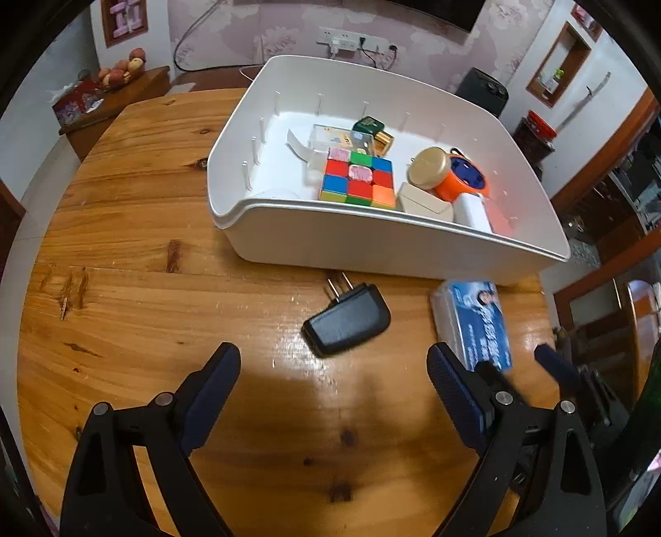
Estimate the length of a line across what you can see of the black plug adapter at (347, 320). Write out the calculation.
Real size ≈ 5.7 cm
Edge pixels: (328, 357), (367, 284)
Size in pixels = √((367 − 328)² + (357 − 284)²) = 83 px
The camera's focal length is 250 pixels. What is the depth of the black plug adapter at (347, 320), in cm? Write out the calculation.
Depth = focal length × real size ÷ size in pixels = 250 × 5.7 ÷ 83 = 17.2 cm
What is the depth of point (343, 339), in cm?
16.3
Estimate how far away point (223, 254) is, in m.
0.193
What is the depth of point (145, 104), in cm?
26.2
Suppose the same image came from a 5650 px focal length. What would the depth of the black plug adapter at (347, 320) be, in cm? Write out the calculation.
Depth = focal length × real size ÷ size in pixels = 5650 × 5.7 ÷ 83 = 388.0 cm
